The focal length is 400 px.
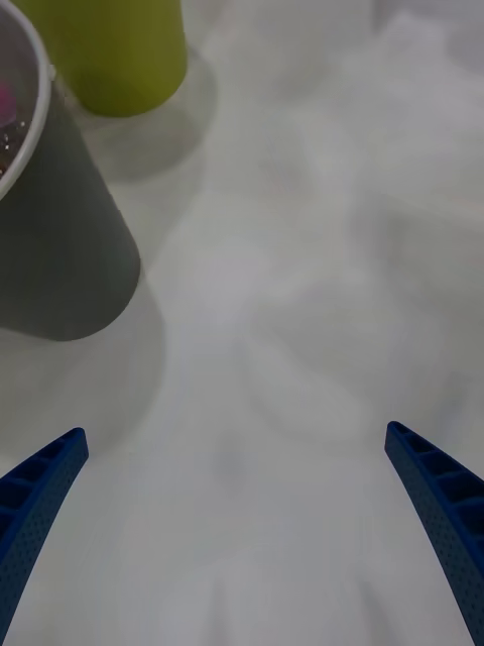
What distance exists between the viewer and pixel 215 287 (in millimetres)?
420

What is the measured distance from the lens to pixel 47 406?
1.330ft

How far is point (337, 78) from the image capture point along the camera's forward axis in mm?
478

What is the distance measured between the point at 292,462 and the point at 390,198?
0.295 metres

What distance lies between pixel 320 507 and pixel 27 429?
0.298m

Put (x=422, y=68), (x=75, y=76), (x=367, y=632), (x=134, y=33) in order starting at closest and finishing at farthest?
(x=367, y=632) < (x=134, y=33) < (x=75, y=76) < (x=422, y=68)

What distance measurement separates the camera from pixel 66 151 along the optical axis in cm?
23.5

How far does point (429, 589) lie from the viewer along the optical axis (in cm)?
32.9

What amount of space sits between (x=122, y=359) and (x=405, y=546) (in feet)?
1.032

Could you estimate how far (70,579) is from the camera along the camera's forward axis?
1.182 ft

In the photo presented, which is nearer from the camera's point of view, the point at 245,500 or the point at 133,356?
the point at 245,500

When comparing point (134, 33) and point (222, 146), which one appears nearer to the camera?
point (134, 33)

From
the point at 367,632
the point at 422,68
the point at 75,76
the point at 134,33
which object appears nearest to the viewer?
the point at 367,632

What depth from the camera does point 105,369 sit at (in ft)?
1.340

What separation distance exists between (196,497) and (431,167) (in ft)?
1.390

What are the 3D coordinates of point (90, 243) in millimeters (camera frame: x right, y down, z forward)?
(-114, -62, 299)

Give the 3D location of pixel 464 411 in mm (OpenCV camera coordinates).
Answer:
(206, 80, 363)

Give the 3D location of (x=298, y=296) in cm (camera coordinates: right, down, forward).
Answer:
(6.0, -3.0, 40.8)

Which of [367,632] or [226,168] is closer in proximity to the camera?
[367,632]

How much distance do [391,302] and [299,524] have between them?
0.228m

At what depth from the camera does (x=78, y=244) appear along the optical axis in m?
0.285

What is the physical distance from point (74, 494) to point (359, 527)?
0.878 ft

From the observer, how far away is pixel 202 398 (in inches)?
15.35
